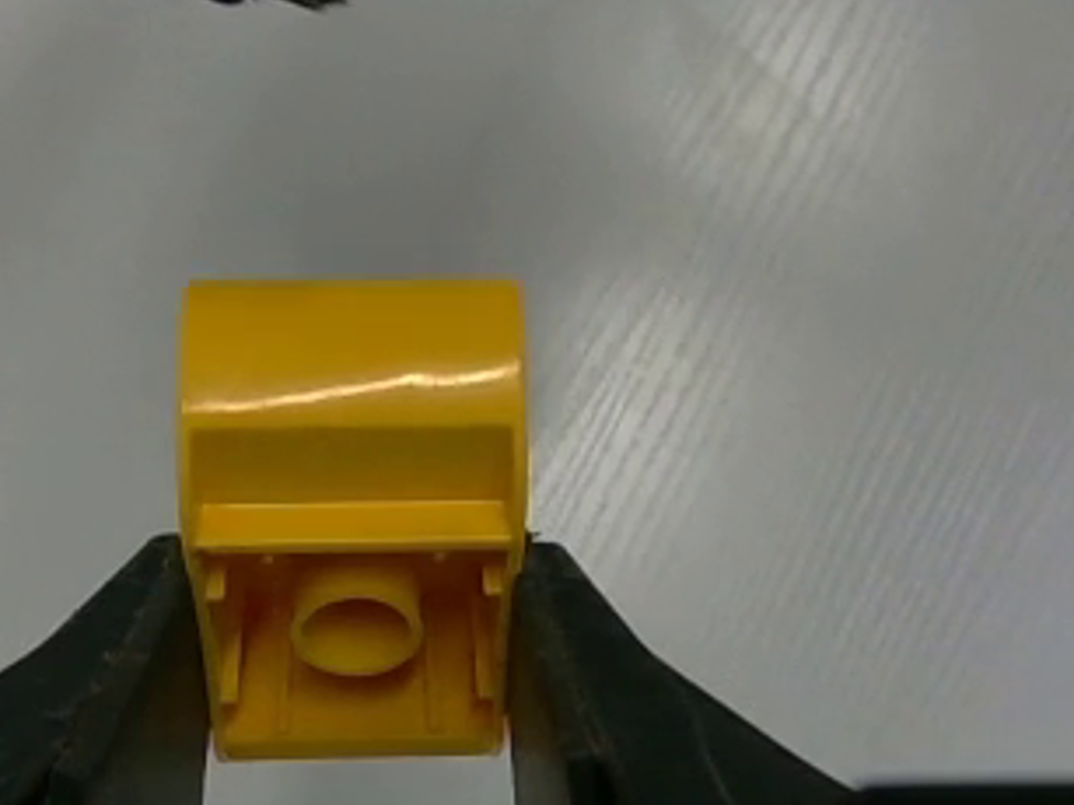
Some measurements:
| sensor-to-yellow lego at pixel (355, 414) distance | 12.1 centimeters |
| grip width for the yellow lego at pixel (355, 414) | 3.1 centimeters |
